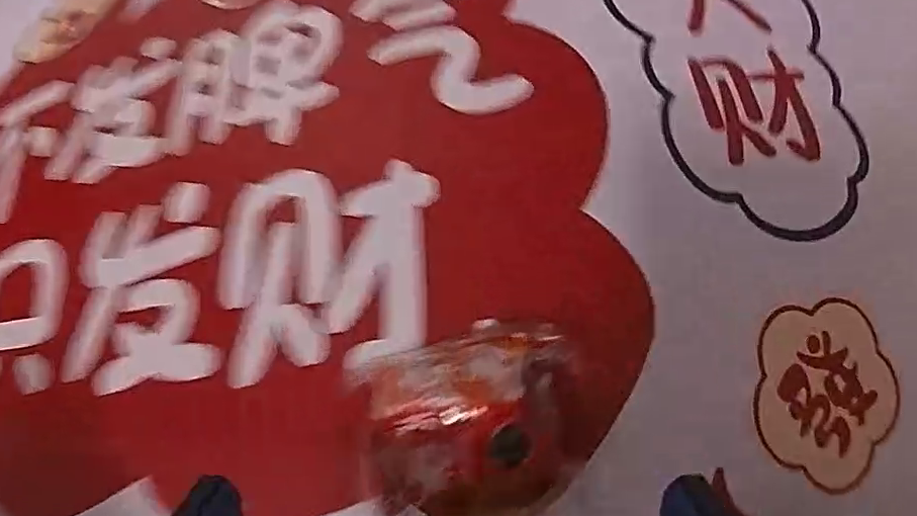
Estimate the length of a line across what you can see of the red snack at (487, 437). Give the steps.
Actual size: about 4.8 cm
Edge pixels: (366, 445), (565, 432)
Size in pixels = sqrt((565 - 366)^2 + (445 - 432)^2) = 199 px
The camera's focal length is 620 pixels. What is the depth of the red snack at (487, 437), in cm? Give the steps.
Distance = focal length * actual size / size in pixels = 620 * 4.8 / 199 = 15.0 cm
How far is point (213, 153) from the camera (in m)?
0.220
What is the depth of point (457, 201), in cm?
19.4
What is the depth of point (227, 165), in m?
0.216
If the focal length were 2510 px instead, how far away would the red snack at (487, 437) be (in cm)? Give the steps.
Distance = focal length * actual size / size in pixels = 2510 * 4.8 / 199 = 60.5 cm
